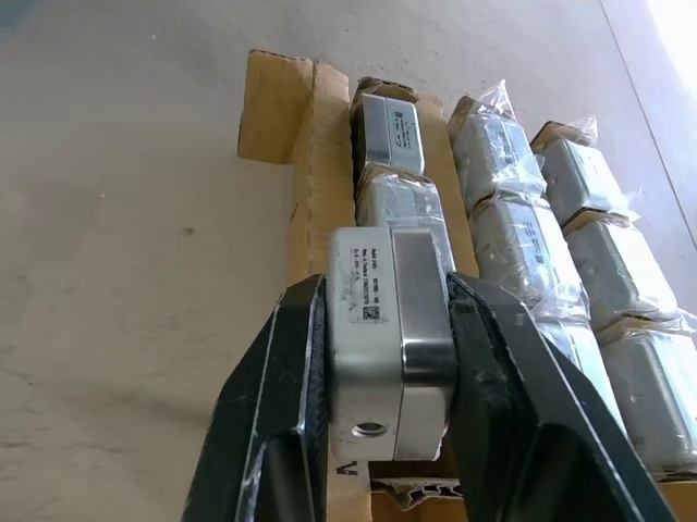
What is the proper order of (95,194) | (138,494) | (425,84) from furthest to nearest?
(425,84), (95,194), (138,494)

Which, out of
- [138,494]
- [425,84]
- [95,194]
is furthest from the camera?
[425,84]

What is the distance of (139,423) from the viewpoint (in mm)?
128

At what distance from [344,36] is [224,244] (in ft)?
0.56

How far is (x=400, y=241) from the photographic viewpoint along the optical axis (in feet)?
0.30

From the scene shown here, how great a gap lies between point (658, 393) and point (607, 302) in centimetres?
3.4

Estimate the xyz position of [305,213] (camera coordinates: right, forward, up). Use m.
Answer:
(-0.014, 0.150, 0.017)

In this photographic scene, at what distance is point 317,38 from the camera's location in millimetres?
253

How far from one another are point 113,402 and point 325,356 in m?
0.09

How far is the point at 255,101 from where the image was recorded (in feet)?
0.55

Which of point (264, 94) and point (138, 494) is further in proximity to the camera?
point (264, 94)

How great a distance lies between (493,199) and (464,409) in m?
0.11

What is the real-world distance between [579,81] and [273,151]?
253mm

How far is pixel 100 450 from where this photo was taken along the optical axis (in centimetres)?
12.1

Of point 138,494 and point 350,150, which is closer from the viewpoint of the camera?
point 138,494

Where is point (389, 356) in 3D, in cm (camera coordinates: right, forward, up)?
(0.8, 7.2, -1.6)

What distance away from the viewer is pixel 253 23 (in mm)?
242

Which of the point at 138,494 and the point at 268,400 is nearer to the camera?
the point at 268,400

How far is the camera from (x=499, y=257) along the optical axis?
5.82 inches

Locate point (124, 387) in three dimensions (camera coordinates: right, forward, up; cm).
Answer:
(-6.8, 13.1, -3.9)

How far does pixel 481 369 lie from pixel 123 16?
0.804 feet

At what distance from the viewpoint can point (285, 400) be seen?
0.06 meters

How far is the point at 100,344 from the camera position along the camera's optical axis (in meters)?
0.14
